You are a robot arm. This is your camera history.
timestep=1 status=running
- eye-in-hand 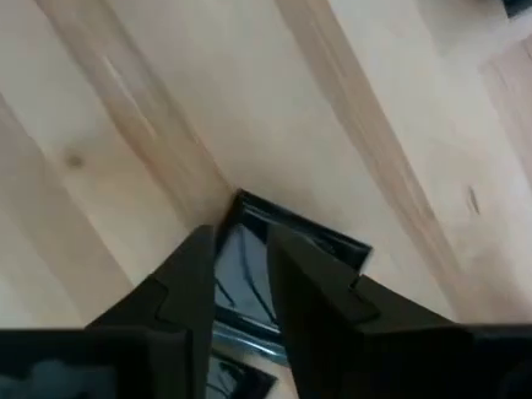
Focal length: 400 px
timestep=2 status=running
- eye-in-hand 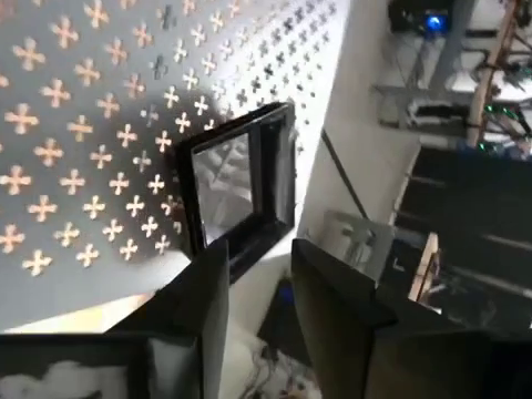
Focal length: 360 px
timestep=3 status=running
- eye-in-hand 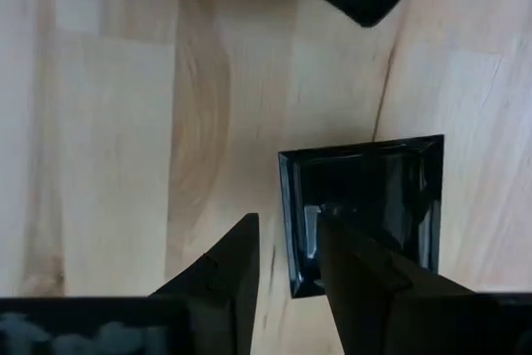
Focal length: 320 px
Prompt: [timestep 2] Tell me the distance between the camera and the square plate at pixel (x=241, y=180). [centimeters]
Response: 17.9cm or so.

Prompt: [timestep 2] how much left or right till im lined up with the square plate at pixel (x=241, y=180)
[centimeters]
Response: Should be 0.7cm to the left.

